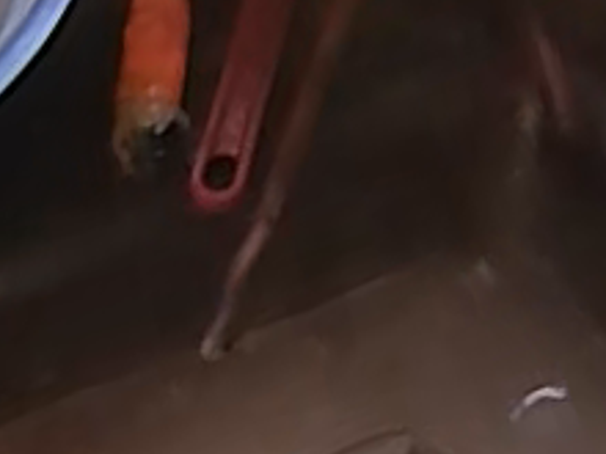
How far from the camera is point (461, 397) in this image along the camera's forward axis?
26.17 inches

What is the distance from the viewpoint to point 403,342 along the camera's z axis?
0.676 meters

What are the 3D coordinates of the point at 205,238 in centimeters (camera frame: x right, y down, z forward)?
(-3.6, 0.4, 57.5)

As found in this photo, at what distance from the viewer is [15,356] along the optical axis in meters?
0.599

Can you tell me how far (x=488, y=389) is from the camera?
666mm

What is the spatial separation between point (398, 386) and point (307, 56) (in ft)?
0.498

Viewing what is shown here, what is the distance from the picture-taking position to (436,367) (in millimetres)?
672

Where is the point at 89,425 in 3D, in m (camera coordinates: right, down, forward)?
(-0.089, 0.082, 0.647)

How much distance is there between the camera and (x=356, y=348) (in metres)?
0.675

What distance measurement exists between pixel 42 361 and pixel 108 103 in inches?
4.14

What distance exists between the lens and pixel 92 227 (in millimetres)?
567

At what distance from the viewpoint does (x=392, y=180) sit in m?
0.634

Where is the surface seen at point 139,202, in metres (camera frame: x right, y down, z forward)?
(-0.060, -0.009, 0.572)

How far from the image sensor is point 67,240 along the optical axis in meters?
0.566
